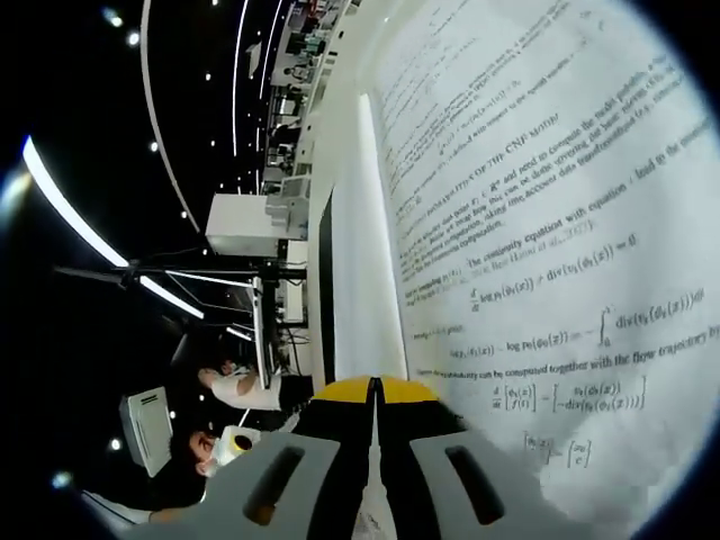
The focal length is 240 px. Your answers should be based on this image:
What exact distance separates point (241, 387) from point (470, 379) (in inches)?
72.91

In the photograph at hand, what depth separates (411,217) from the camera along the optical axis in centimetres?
10.5

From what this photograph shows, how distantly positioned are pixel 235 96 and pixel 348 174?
5454mm

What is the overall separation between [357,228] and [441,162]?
0.114 m

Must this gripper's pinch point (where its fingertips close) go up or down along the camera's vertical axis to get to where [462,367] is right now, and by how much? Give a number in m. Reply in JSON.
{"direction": "up", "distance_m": 0.031}

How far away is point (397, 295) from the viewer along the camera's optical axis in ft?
0.381

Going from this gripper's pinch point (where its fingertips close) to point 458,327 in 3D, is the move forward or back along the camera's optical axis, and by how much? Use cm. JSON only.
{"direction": "back", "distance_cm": 5.2}

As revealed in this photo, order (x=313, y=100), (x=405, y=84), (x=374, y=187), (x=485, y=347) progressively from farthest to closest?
1. (x=313, y=100)
2. (x=374, y=187)
3. (x=405, y=84)
4. (x=485, y=347)

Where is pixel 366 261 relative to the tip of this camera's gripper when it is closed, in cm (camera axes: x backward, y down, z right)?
(-3.7, -7.1, -0.6)

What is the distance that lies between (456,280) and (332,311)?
0.750 feet

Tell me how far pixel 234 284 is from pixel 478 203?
21.87 inches

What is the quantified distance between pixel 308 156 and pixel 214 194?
289.4 centimetres

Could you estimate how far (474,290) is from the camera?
0.222 feet

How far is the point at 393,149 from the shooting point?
122 mm

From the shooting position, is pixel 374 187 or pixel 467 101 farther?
pixel 374 187

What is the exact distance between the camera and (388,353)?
124mm

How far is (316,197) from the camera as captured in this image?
0.520 meters

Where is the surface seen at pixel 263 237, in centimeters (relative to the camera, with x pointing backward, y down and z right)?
(-390.9, -66.2, -187.9)

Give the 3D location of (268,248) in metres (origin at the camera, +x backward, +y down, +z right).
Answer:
(-4.226, -0.515, -1.923)

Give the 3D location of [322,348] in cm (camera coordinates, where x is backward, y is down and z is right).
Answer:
(-36.8, 11.9, -7.6)

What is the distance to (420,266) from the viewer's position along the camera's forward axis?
0.097 m

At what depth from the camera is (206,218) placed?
3.828 meters

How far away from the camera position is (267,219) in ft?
13.013

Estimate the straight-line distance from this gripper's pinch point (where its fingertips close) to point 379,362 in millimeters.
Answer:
14

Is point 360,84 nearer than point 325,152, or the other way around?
point 360,84

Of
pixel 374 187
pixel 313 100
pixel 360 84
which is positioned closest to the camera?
pixel 374 187

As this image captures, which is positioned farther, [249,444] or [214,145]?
[214,145]
